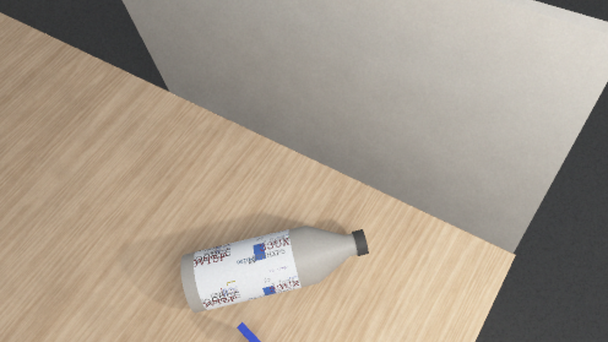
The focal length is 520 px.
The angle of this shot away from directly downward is 33°.
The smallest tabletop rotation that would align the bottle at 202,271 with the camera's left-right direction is 11°.
